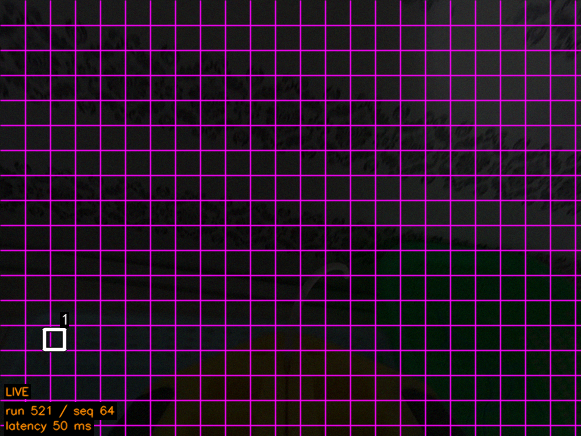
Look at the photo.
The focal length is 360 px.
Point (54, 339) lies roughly 25.3 centimetres from the fingertips.
